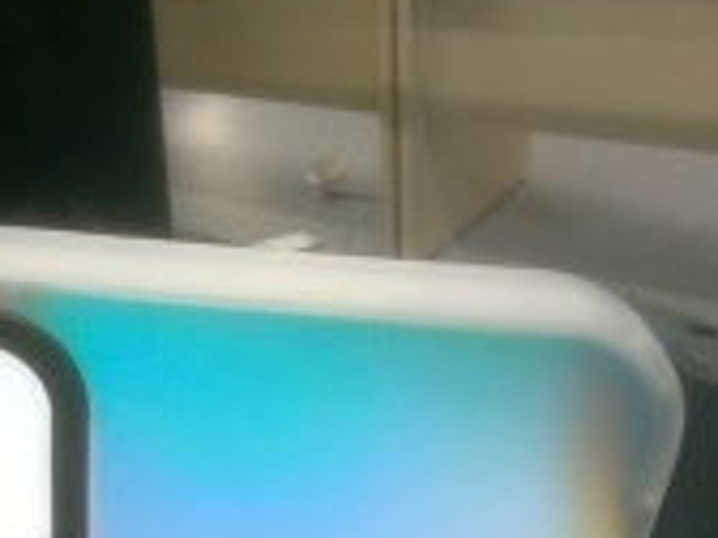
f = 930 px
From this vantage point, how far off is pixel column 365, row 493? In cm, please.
~8.3 cm.
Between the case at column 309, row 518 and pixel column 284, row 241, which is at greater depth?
Pixel column 284, row 241.
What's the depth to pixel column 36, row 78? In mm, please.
~1473 mm.
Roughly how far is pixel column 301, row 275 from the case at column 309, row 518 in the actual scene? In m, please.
~0.022 m.
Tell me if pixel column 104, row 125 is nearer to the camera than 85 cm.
No.
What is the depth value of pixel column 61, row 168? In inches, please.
~60.4 in.
